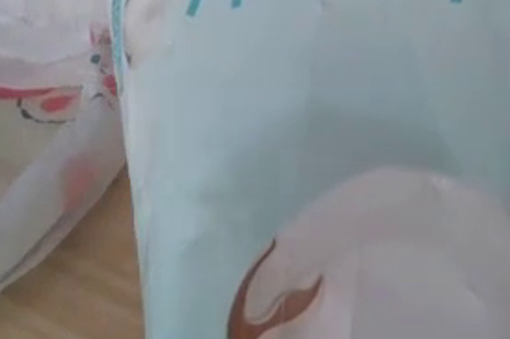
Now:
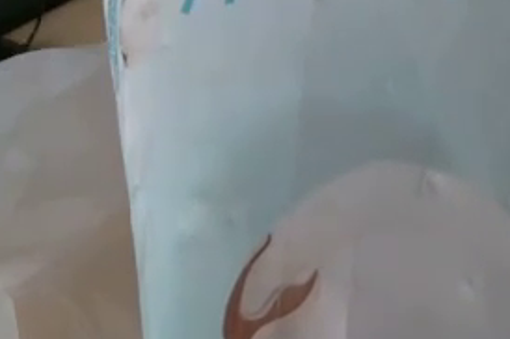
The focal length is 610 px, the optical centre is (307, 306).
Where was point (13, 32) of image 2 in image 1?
out of view
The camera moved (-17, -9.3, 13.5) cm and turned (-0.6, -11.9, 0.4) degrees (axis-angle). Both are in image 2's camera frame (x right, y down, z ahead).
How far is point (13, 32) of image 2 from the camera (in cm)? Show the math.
Same point in image 1: out of view, so can't triangulate
Depth by eye ≈ 50.4 cm
